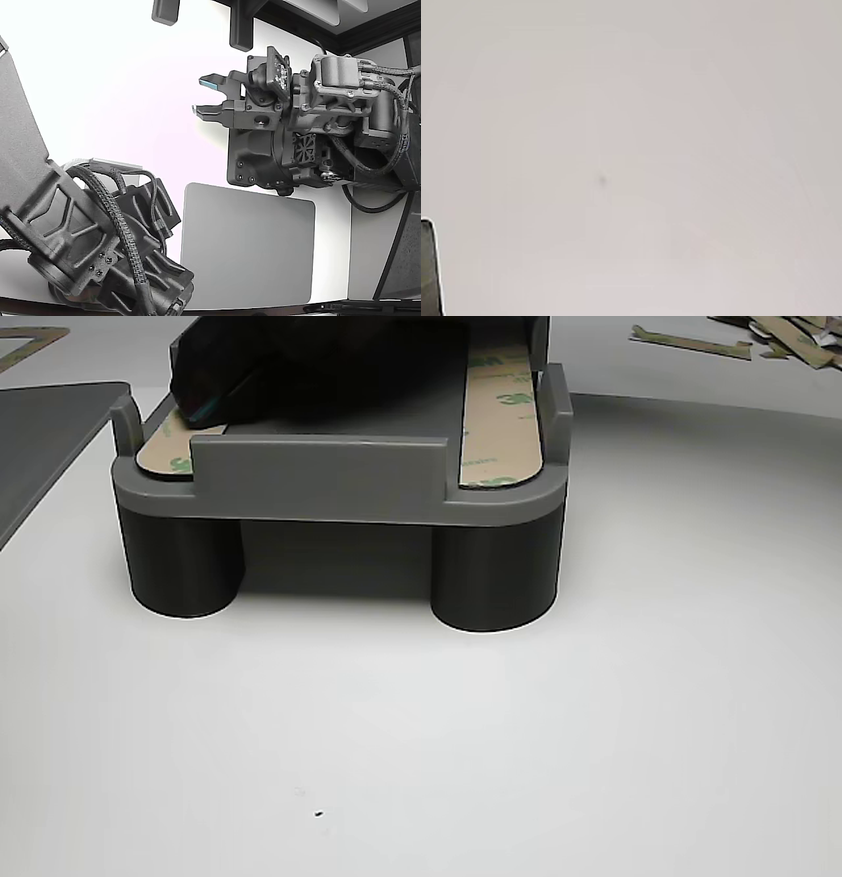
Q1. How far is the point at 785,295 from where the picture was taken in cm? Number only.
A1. 28.6

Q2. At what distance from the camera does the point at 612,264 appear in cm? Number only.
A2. 29.2

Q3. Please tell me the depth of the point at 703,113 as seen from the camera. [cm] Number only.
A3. 30.8

